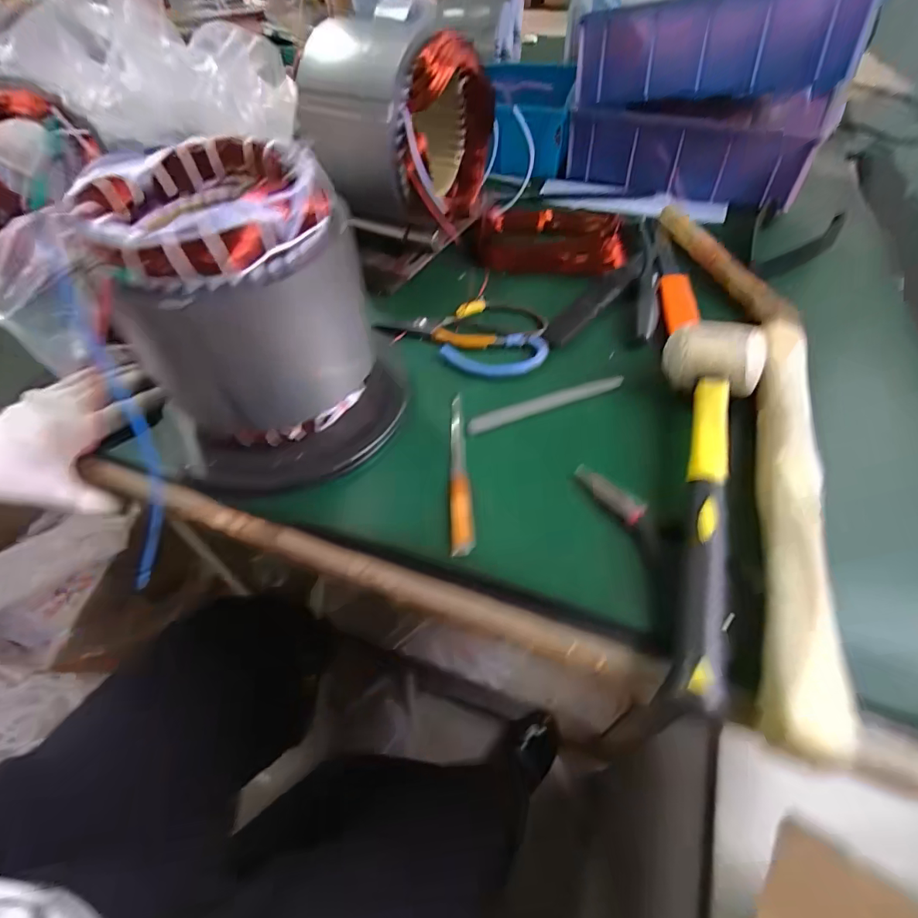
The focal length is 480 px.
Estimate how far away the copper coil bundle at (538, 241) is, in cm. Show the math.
Opposite edges: (470, 238), (623, 244)
Real size across the line of sight ≈ 17.5 cm
Size in pixels = √((623 - 470)² + (244 - 238)²) = 153 px
Depth = focal length × real size / size in pixels = 480 × 17.5 / 153 = 54.9 cm
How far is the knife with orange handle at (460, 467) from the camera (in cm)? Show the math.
Opposite edges: (458, 395), (463, 557)
Real size across the line of sight ≈ 12.0 cm
Size in pixels = √((463 - 458)² + (557 - 395)²) = 162 px
Depth = focal length × real size / size in pixels = 480 × 12.0 / 162 = 35.6 cm
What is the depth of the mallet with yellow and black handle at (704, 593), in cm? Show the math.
Opposite edges: (719, 323), (674, 696)
Real size across the line of sight ≈ 24.2 cm
Size in pixels = √((719 - 674)² + (696 - 323)²) = 376 px
Depth = focal length × real size / size in pixels = 480 × 24.2 / 376 = 30.9 cm
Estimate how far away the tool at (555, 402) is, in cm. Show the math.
Opposite edges: (466, 429), (623, 377)
Real size across the line of sight ≈ 13.5 cm
Size in pixels = √((623 - 466)² + (429 - 377)²) = 165 px
Depth = focal length × real size / size in pixels = 480 × 13.5 / 165 = 39.3 cm
